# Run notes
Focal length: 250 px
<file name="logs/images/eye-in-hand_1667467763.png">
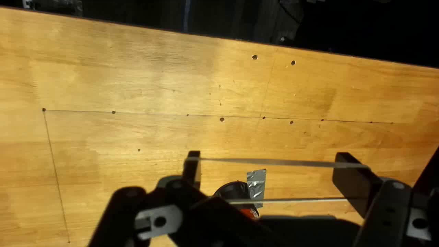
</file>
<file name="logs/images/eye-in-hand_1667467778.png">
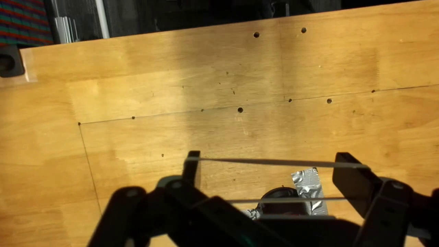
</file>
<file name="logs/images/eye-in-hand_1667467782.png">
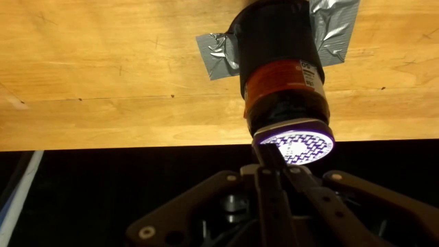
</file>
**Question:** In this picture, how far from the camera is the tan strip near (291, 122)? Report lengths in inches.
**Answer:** 7.2 in

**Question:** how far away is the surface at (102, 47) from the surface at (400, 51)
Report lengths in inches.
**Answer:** 13.6 in

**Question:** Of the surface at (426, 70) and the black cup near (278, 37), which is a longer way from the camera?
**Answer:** the surface at (426, 70)

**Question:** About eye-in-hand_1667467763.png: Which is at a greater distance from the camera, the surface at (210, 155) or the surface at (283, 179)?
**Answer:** the surface at (283, 179)

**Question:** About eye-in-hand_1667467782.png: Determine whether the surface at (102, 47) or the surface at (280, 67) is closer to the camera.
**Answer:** the surface at (280, 67)

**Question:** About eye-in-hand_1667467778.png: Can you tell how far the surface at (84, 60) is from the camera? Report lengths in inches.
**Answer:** 17.5 in

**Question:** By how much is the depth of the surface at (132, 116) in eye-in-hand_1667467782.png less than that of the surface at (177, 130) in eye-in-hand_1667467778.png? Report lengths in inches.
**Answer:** 2.4 in

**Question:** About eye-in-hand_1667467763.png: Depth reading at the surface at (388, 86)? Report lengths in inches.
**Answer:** 22.2 in

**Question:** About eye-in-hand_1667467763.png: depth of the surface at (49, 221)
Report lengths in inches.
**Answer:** 19.6 in

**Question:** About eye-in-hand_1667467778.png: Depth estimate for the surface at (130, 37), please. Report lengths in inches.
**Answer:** 17.2 in

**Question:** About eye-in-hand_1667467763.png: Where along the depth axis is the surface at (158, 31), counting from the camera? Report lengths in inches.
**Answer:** 15.4 in

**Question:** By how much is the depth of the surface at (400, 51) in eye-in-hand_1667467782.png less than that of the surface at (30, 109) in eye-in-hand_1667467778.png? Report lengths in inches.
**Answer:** 6.6 in

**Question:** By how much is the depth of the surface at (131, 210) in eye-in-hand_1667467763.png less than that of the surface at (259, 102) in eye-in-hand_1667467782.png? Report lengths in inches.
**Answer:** 4.3 in

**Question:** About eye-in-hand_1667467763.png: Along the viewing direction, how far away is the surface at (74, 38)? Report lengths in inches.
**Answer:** 14.4 in

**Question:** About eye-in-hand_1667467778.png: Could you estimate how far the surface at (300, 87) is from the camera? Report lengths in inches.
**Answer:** 17.7 in

